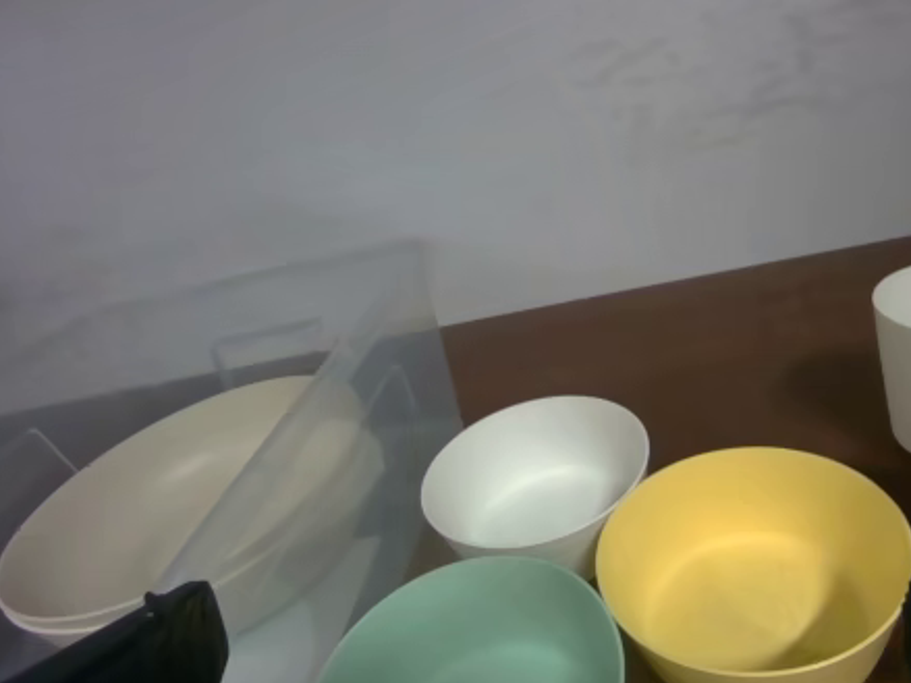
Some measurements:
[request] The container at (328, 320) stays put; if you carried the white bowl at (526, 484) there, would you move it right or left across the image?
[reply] left
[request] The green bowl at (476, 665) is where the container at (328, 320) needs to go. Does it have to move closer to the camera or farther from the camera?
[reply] closer
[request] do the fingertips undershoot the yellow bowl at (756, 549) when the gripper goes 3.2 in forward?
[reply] yes
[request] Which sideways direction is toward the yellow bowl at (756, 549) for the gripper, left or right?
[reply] right
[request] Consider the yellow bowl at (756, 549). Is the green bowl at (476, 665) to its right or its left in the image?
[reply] left
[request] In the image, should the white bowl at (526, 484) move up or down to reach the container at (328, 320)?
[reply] up
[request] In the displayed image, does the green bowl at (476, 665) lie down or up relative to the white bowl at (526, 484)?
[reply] down
